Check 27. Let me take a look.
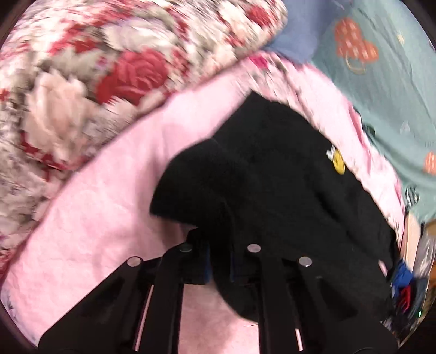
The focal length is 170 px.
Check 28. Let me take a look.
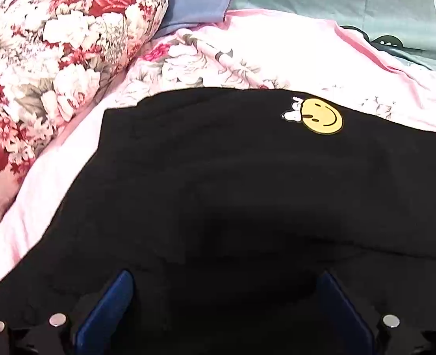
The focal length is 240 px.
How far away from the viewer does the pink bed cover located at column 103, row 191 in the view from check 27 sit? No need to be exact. Around 13 cm.
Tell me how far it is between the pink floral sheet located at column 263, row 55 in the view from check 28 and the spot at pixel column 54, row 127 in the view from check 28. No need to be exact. Around 28 cm.
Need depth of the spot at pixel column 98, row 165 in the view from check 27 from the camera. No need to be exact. Around 14 cm.
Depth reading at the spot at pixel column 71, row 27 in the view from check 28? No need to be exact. Around 22 cm.
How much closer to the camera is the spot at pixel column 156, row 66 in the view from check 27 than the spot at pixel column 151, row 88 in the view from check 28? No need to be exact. 13 cm.
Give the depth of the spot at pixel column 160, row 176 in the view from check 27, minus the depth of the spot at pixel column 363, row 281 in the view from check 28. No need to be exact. 5 cm.
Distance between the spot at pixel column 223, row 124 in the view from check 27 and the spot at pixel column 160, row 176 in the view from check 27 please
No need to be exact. Around 10 cm.
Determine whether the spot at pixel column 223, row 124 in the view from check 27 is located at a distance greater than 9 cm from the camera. Yep.
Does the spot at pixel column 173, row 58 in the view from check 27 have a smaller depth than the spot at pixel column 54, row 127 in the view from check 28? Yep.
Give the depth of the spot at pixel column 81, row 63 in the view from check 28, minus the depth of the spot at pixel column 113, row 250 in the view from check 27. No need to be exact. 11 cm.
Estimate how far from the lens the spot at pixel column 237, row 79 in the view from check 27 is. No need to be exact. Around 26 cm.
